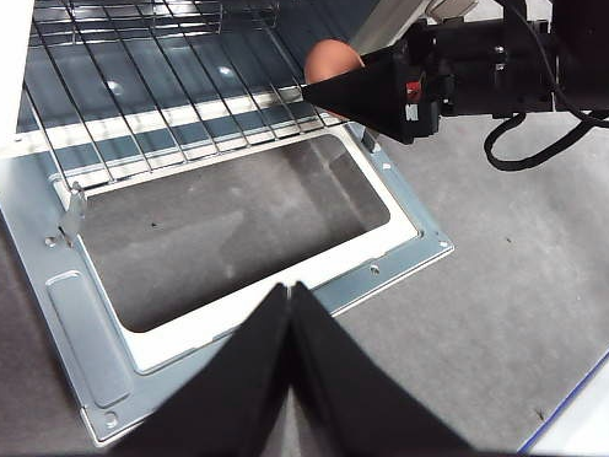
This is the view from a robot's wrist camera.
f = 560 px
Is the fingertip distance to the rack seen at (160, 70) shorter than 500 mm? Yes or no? yes
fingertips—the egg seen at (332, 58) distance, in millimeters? 289 mm
